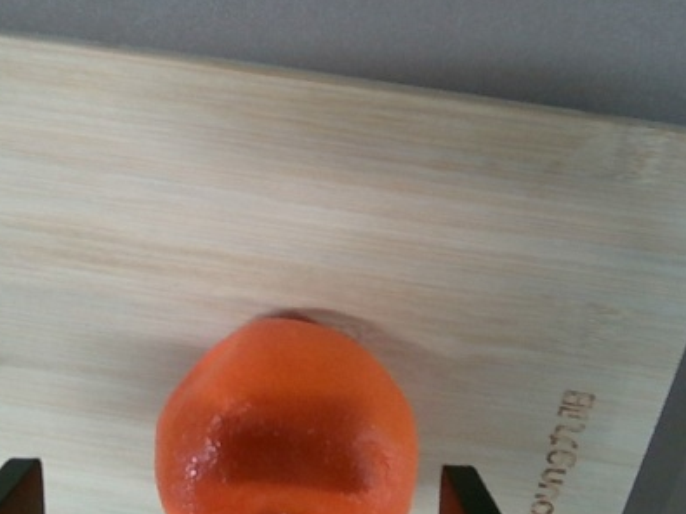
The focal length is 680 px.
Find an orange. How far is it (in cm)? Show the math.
Location: (285, 438)
Edge pixels: (158, 448), (416, 458)
Size in pixels = √((416 - 158)² + (458 - 448)²) = 258 px
Real size ≈ 7.0 cm
Depth = focal length · real size / size in pixels = 680 · 7.0 / 258 = 18.4 cm
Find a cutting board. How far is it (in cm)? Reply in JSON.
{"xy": [89, 209], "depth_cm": 20.8}
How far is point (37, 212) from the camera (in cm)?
21.0
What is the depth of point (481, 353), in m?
0.21
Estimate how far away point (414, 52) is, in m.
0.20
